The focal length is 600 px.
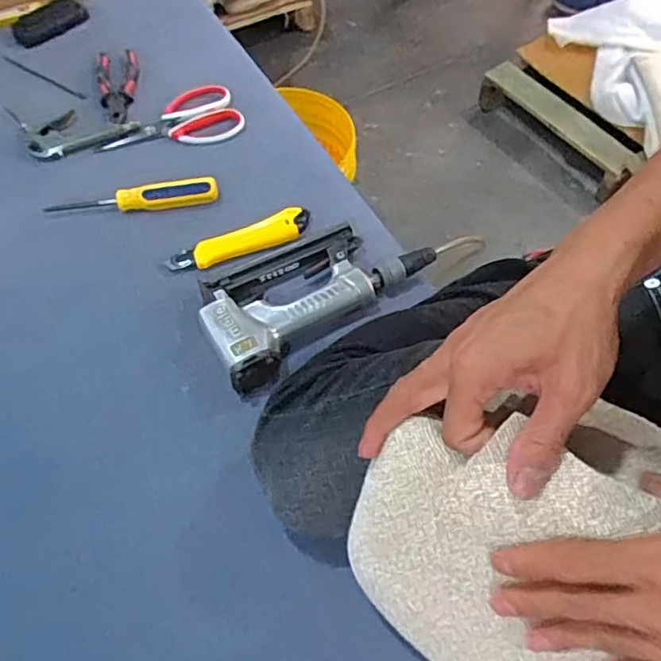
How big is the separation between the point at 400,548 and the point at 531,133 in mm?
1746

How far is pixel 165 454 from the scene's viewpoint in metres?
0.556

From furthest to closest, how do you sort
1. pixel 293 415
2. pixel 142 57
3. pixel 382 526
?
pixel 142 57, pixel 293 415, pixel 382 526

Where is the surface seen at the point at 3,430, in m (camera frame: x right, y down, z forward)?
(-0.326, 0.099, 0.600)

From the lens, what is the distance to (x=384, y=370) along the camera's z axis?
0.460 m

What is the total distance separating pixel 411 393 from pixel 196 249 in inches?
15.30

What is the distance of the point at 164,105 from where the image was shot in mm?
799

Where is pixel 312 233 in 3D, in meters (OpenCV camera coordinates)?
(-0.020, -0.108, 0.673)

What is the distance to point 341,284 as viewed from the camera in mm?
614

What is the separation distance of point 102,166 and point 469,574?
63.7 cm

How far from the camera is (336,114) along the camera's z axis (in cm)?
136.0

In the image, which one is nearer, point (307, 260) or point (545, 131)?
point (307, 260)

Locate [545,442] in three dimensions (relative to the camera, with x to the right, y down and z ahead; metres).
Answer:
(0.107, 0.056, 0.299)

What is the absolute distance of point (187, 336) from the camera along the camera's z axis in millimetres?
620

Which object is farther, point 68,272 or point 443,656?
point 68,272

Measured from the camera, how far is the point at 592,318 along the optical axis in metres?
0.297

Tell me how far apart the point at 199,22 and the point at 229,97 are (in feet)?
0.593

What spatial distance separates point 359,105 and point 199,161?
133.9cm

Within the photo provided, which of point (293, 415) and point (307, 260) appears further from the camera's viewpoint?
point (307, 260)

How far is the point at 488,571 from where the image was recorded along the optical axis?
0.349m

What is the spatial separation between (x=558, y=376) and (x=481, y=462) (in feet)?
0.207

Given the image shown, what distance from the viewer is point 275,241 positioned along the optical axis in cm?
67.3

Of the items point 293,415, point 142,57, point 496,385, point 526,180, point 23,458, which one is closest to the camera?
point 496,385
